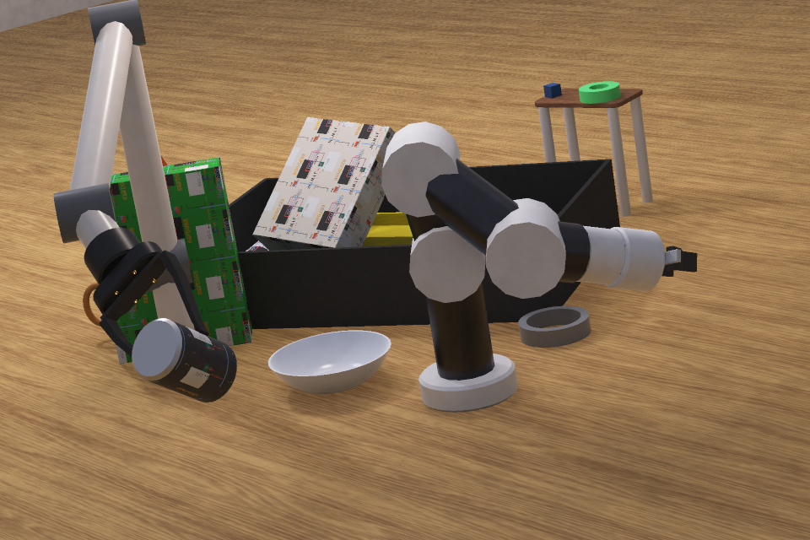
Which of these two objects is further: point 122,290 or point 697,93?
point 697,93

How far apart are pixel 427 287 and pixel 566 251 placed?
0.640 ft

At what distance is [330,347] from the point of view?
2874 millimetres

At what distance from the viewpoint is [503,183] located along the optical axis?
3.30 meters

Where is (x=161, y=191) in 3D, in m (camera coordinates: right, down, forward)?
(-0.338, -0.110, 2.873)

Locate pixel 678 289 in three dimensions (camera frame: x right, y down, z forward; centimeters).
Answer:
(39.2, 2.8, 296.0)

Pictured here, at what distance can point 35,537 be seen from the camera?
2470 mm

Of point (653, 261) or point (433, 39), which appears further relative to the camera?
point (433, 39)

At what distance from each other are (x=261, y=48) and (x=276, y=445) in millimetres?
2698

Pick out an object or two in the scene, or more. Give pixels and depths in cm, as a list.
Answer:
- box (326, 187): 310.9 cm
- block (553, 90): 337.7 cm

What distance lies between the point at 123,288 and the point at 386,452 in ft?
1.25

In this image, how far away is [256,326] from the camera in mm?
3086

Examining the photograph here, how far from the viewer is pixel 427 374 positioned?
2.69m

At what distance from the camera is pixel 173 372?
7.680 feet

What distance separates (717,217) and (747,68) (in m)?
1.00

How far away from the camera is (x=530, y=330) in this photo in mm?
2822

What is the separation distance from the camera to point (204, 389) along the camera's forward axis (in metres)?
2.39

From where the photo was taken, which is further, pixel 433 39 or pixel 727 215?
pixel 433 39
